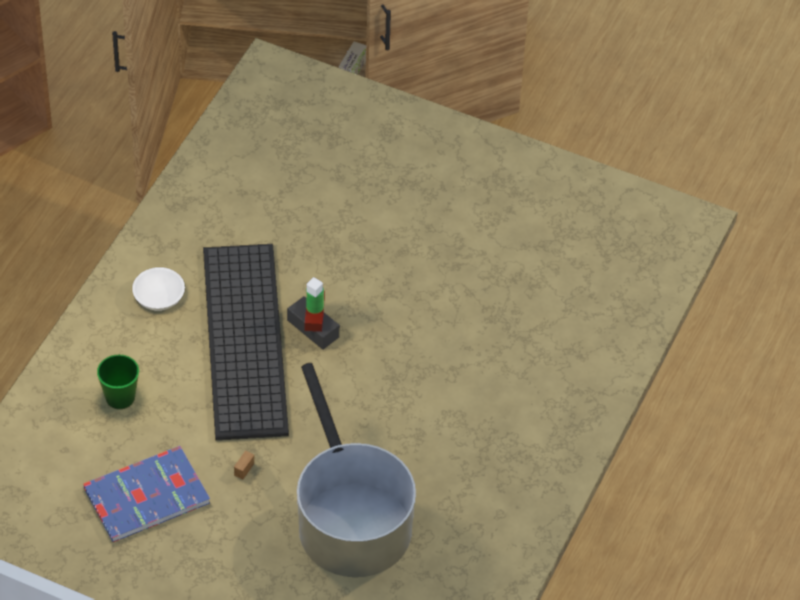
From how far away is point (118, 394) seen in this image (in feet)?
16.153

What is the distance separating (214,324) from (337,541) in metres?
0.579

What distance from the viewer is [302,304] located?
5080 mm

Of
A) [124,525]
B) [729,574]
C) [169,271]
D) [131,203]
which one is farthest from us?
[131,203]

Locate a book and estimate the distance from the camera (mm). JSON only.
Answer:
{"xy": [146, 493], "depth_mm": 4843}

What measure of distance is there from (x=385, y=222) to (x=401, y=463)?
2.109 feet

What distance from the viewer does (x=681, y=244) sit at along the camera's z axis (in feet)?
17.201

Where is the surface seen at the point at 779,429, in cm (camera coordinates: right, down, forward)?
(80.2, 27.4, 593.4)

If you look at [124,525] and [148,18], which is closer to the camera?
[124,525]

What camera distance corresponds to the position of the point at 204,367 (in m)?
5.034

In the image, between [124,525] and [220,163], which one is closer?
[124,525]

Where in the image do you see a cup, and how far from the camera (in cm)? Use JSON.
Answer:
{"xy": [118, 380], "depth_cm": 498.9}

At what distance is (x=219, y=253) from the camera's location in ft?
16.989

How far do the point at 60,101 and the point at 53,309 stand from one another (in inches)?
24.06

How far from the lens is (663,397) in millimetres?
5978

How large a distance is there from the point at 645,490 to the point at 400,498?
3.629ft

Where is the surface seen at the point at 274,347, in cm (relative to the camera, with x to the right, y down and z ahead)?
(-22.5, 8.5, 504.5)

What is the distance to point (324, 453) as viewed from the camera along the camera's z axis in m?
4.785

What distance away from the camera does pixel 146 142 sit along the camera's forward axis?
6207 mm
